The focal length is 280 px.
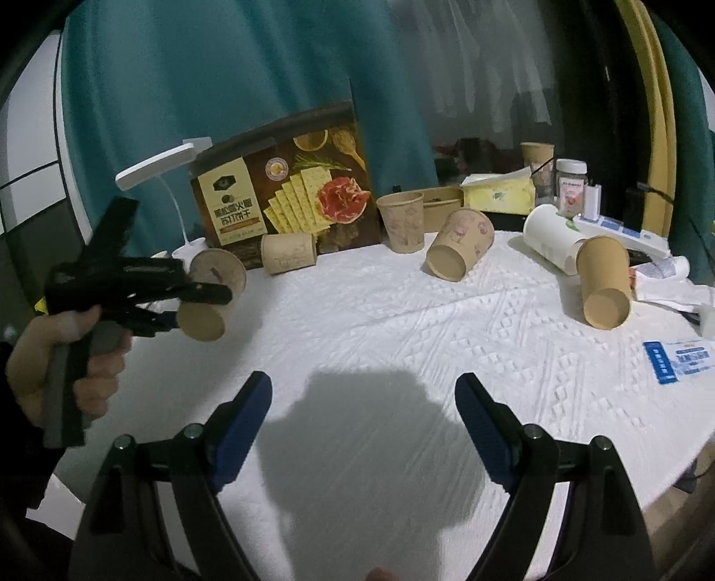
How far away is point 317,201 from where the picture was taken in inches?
17.14

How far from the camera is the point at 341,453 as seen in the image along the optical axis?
0.564 feet

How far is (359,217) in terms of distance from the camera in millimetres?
449

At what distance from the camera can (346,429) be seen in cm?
18.9

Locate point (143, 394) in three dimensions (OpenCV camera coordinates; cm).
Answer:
(-28.0, 12.1, 25.2)

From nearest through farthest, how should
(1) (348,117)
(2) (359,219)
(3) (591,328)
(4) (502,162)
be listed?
1. (3) (591,328)
2. (1) (348,117)
3. (2) (359,219)
4. (4) (502,162)

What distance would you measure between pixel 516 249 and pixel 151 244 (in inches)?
34.11

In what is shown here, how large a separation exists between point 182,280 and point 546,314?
32.9 centimetres

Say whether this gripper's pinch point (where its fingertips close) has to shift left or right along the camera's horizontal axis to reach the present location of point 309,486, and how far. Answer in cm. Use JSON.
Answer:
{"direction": "left", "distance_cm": 3.6}

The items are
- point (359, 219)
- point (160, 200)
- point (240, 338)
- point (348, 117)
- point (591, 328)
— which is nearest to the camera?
point (591, 328)

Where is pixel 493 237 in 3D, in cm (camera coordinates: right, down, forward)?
(17.5, -8.3, 32.6)

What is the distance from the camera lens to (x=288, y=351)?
281mm

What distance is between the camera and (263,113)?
443 mm

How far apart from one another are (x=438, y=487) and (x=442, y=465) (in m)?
0.016

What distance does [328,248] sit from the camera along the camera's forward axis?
48.0 centimetres

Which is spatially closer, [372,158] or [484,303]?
[484,303]

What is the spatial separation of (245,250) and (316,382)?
35.3cm

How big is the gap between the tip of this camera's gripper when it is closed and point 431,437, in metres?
0.085

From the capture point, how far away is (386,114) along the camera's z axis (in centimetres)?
42.0

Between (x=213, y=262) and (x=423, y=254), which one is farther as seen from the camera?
(x=423, y=254)

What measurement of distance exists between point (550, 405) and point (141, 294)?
330mm

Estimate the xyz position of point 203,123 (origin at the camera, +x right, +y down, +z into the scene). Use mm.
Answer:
(-349, -388, 435)

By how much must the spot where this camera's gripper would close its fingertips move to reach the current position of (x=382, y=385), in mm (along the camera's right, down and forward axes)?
(16, 35, 89)

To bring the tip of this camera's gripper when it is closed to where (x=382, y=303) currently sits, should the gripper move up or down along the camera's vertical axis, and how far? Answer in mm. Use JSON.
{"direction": "up", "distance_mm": 32}

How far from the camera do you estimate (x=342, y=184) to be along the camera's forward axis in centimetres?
41.9

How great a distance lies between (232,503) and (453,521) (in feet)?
0.499
